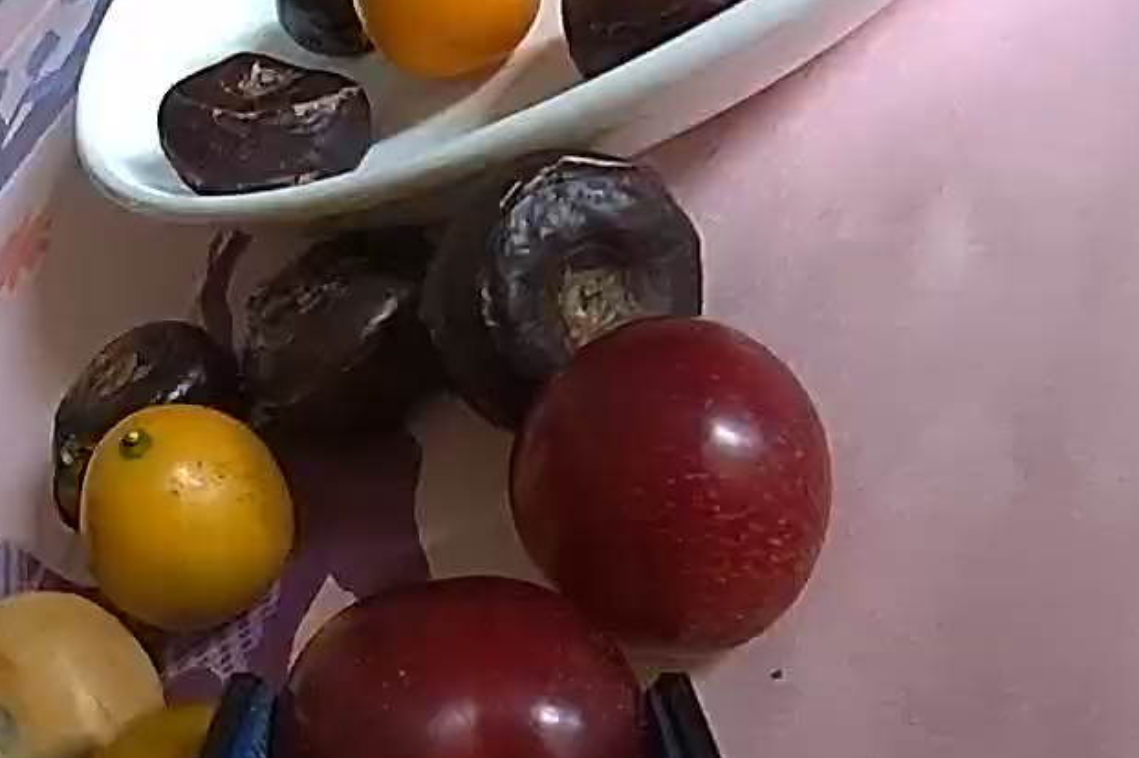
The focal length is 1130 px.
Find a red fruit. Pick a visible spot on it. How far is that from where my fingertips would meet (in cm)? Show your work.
Where the fingertips would meet: pixel (473, 731), depth ≈ 12.9 cm
Red fruit: pixel (674, 465), depth ≈ 12.1 cm
Ahead = object depth - fingertip depth = 12.1 - 12.9 = -0.8 cm
Right of the fingertips ≈ 2.2 cm
Down from the fingertips ≈ -3.2 cm
Distance = √(ahead² + right² + down²) = √((-0.8)² + 2.2² + (-3.2)²) = 4.0 cm
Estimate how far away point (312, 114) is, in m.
0.209
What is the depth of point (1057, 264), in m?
0.140
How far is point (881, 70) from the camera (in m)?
0.177
